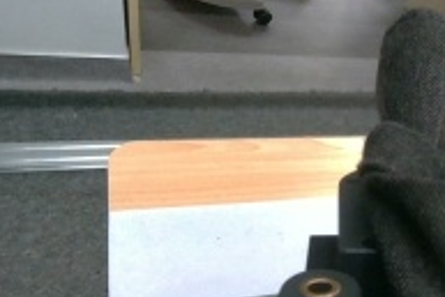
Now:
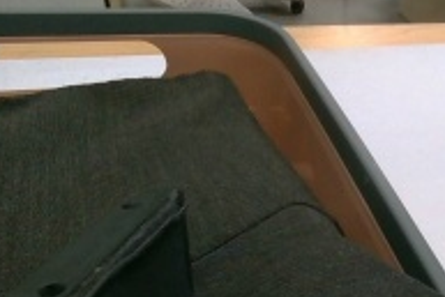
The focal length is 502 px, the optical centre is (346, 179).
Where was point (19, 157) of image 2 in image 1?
out of view
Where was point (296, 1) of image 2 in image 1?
out of view
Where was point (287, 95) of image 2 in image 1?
out of view
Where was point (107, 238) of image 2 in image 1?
on the gripper
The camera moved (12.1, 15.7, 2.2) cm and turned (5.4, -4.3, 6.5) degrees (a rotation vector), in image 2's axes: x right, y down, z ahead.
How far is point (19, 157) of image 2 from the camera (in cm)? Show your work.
In image 1: out of view, so can't triangulate
Depth ≈ 16.0 cm
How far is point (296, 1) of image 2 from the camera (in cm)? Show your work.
In image 1: out of view, so can't triangulate
Depth ≈ 206.5 cm
